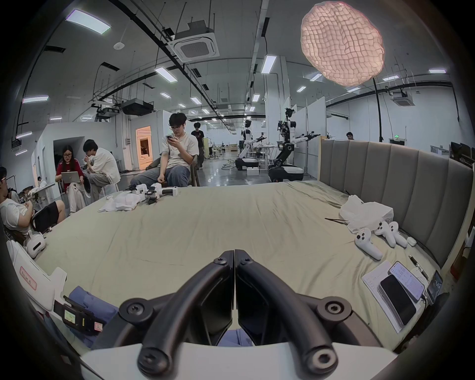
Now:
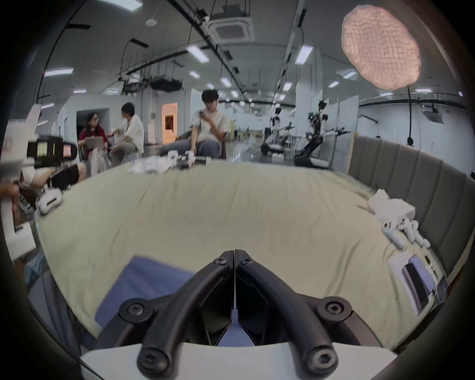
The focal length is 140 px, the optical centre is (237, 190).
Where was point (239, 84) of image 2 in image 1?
[209, 101]
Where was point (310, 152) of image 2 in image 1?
[283, 161]
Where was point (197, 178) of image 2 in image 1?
[164, 211]
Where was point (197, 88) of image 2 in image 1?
[168, 110]
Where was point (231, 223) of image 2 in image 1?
[187, 262]
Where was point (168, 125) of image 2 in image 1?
[143, 149]
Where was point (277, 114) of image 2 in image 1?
[247, 128]
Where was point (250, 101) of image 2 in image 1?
[222, 116]
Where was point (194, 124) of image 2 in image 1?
[163, 151]
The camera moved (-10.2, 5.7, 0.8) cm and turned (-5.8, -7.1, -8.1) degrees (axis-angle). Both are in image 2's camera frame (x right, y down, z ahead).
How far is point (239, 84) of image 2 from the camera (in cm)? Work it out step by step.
In image 1: (209, 101)
Lens distortion: too large to triangulate
Depth by eye ≈ 641.3 cm
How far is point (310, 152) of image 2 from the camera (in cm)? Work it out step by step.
In image 1: (283, 161)
Lens distortion: too large to triangulate
Depth by eye ≈ 246.8 cm
